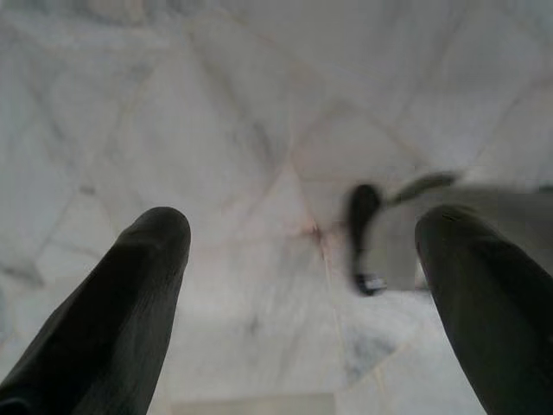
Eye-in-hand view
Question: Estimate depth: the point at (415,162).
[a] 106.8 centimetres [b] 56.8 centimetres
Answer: [b] 56.8 centimetres

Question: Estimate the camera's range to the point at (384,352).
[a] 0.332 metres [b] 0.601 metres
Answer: [b] 0.601 metres

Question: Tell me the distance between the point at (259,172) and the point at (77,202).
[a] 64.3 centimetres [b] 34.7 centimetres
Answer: [b] 34.7 centimetres

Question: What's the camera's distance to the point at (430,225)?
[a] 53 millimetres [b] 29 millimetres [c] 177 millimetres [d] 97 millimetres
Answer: [d] 97 millimetres

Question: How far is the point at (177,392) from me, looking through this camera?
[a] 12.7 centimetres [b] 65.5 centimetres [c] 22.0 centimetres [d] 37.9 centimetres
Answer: [b] 65.5 centimetres

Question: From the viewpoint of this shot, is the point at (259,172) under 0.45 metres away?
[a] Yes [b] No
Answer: [b] No

